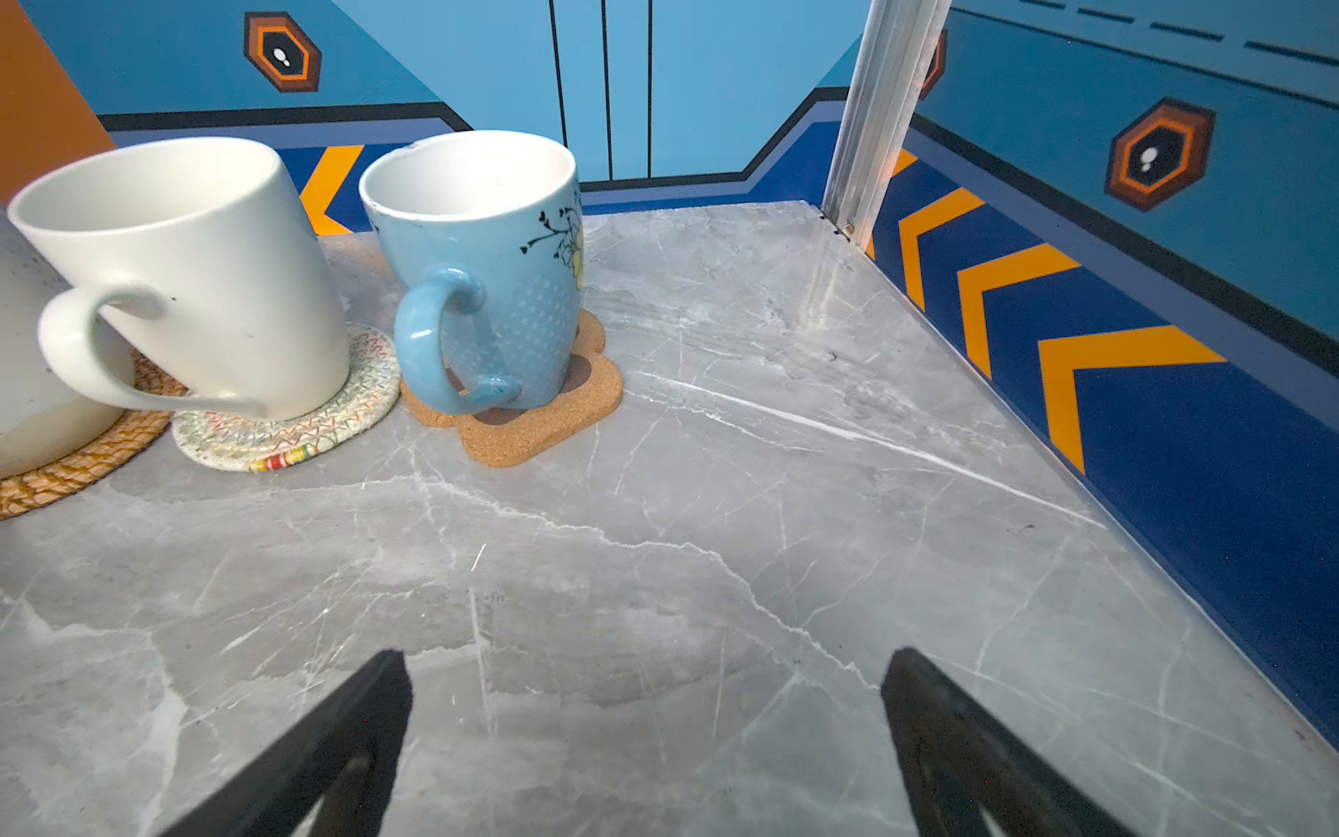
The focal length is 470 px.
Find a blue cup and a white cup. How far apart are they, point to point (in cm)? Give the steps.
Blue cup: at (476, 257), depth ≈ 16.7 cm
White cup: at (174, 228), depth ≈ 16.0 cm
Difference across the image ≈ 10.1 cm
Depth difference = 16.7 − 16.0 = 0.7 cm
Total distance = √(difference across the image² + depth difference²) = √(10.1² + 0.7²) = 10.1 cm
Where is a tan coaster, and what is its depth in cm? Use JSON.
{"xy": [504, 437], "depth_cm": 23.2}
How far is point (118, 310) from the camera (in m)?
0.169
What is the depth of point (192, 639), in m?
0.174
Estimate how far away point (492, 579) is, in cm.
19.1
